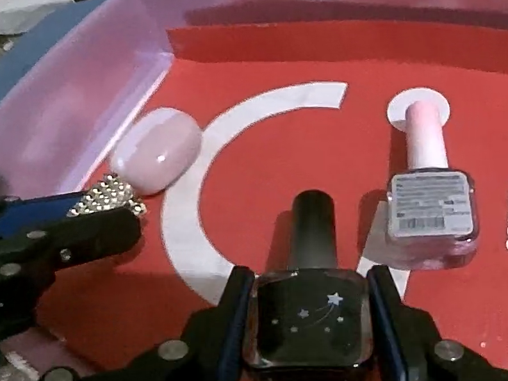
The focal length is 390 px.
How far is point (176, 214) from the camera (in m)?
0.187
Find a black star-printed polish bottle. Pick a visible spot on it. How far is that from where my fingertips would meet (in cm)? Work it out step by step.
Where the fingertips would meet: pixel (311, 286), depth ≈ 12.9 cm
Black star-printed polish bottle: pixel (311, 323), depth ≈ 9.8 cm
Ahead = object depth - fingertip depth = 9.8 - 12.9 = -3.1 cm
Right of the fingertips ≈ 0.0 cm
Down from the fingertips ≈ 0.2 cm
Total distance = √(ahead² + right² + down²) = √((-3.1)² + 0.0² + 0.2²) = 3.1 cm
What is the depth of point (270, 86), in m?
0.232
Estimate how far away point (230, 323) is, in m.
0.089
